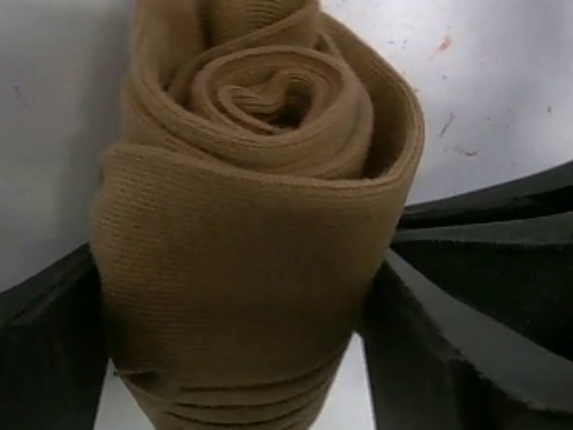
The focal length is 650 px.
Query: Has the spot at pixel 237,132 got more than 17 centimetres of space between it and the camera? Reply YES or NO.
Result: NO
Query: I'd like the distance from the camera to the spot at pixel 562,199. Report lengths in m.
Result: 0.160 metres
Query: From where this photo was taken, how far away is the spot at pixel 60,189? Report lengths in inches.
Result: 5.5 inches
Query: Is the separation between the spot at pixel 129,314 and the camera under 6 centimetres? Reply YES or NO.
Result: NO
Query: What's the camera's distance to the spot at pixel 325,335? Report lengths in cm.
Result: 12.7 centimetres
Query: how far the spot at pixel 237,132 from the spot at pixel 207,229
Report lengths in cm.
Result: 1.7 centimetres
